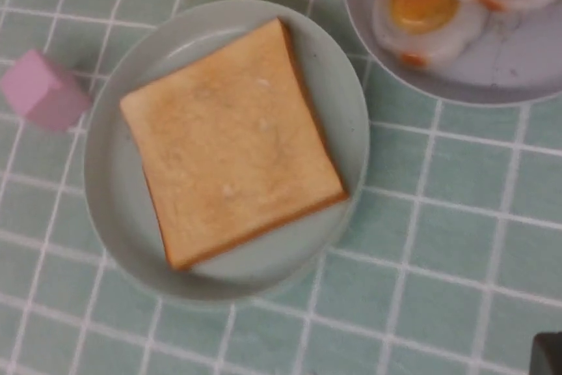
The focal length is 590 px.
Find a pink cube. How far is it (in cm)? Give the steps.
Location: (48, 99)
Edge pixels: (22, 116), (65, 69)
Apparent size = sqrt((65 - 22)**2 + (116 - 69)**2) = 64 px
True size ~ 4.2 cm
Depth = focal length * true size / apparent size = 590 * 4.2 / 64 = 38.7 cm
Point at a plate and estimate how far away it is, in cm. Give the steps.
Location: (276, 256)
Edge pixels: (85, 150), (368, 150)
Apparent size = 368 - 85 = 283 px
True size ~ 18.5 cm
Depth = focal length * true size / apparent size = 590 * 18.5 / 283 = 38.6 cm
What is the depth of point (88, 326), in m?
0.380
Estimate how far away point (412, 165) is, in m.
0.349
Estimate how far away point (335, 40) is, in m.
0.377
